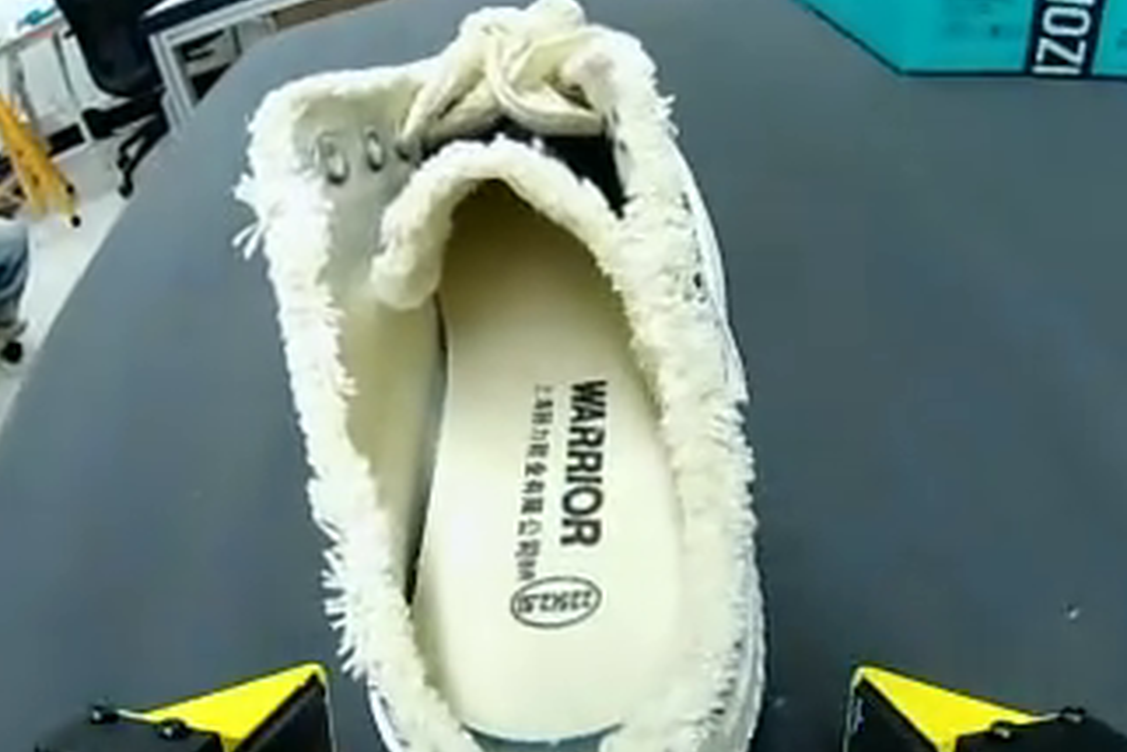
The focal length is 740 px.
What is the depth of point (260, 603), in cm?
17.2
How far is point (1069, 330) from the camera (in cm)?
20.7
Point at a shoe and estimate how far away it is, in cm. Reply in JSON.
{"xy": [610, 680], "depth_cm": 12.1}
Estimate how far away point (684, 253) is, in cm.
12.4
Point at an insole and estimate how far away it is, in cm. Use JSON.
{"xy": [547, 536], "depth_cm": 14.5}
